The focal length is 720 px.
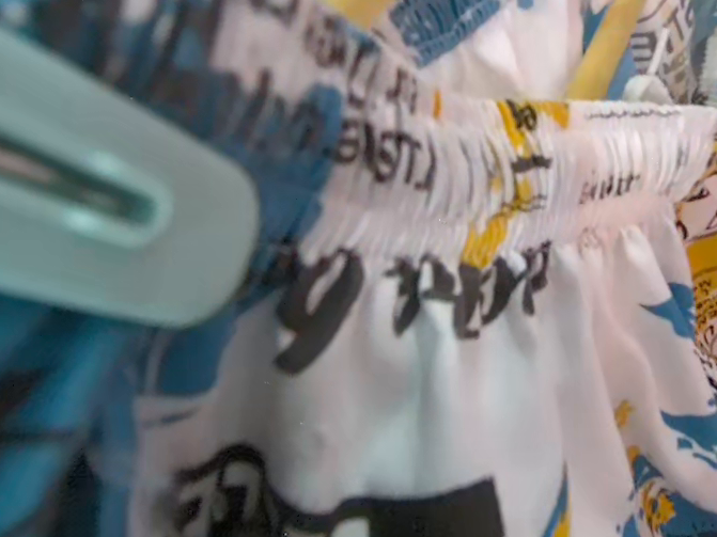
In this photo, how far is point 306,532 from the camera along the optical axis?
0.316 feet

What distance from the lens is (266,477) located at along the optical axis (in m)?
0.097

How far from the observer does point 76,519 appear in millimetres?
81

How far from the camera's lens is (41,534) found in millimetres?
74

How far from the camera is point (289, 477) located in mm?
96

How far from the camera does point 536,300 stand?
0.365ft

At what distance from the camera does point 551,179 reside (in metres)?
0.112

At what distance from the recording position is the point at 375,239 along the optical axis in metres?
0.094

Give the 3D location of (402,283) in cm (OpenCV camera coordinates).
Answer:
(0.7, 0.1, 9.8)

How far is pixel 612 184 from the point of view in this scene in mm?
125

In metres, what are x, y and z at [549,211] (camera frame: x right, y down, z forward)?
(0.031, -0.009, 0.113)

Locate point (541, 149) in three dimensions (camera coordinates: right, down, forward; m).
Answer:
(0.029, -0.018, 0.110)
